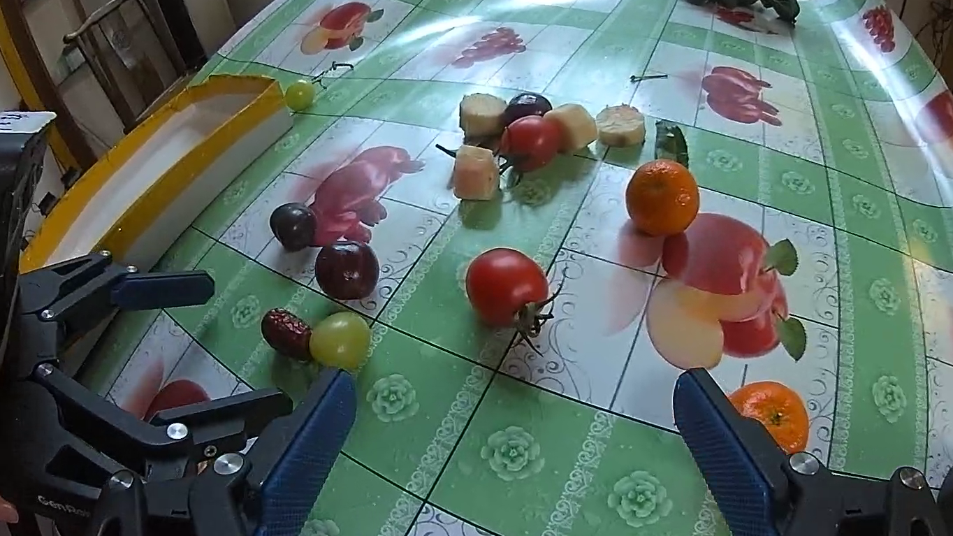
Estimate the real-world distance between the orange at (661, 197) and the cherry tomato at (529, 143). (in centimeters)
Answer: 7.7 cm
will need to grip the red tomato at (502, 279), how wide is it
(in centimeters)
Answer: 3.0 cm
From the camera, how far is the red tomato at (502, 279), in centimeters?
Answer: 16.4 cm
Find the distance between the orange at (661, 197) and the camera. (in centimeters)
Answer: 18.3 cm
